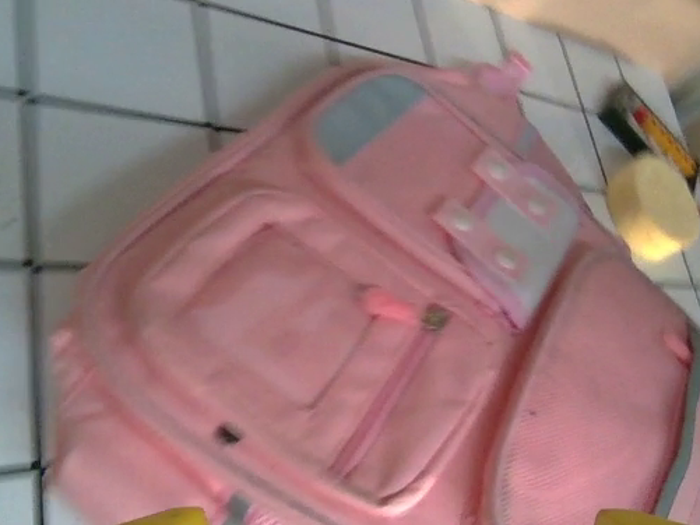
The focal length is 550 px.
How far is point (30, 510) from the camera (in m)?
0.243
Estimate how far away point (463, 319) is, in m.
0.281
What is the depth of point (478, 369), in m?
0.265
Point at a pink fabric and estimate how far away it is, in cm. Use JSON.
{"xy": [287, 342], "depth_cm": 24.8}
